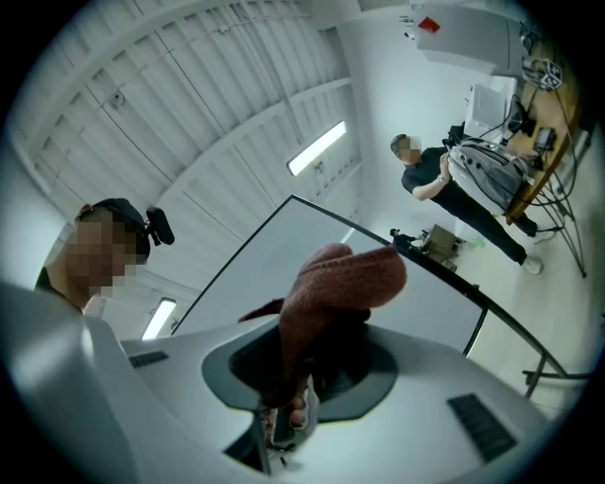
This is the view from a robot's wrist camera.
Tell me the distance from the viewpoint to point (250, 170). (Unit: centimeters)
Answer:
around 166.0 cm
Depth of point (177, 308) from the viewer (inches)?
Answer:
around 68.1 in
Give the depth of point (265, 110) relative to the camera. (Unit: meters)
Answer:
around 1.240 m
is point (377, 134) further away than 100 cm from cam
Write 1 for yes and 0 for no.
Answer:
1
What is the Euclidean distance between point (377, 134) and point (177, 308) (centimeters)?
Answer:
around 458.5 cm
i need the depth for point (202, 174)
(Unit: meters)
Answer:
around 1.295 m
